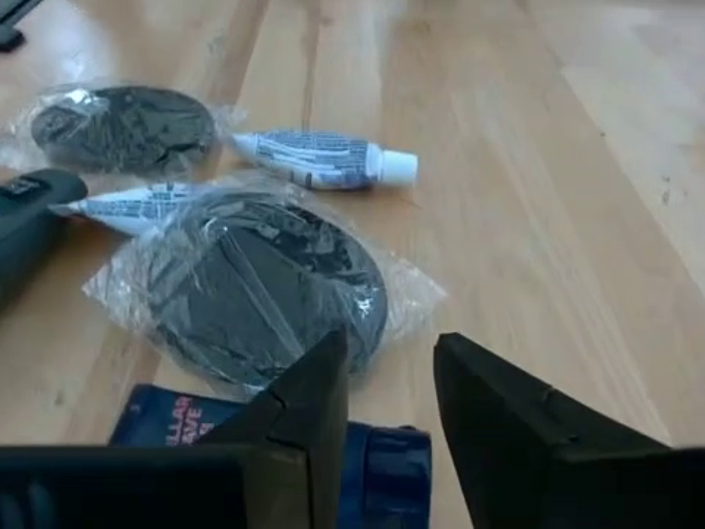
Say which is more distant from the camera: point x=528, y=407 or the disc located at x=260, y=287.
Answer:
The disc located at x=260, y=287.
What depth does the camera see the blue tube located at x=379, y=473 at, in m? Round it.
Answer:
0.13 m.
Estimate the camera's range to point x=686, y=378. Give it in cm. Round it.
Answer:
19 cm.
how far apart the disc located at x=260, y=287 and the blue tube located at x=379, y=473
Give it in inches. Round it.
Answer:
3 in.
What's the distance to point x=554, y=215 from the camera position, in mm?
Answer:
250 mm.
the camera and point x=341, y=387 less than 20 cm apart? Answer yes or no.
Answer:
Yes.
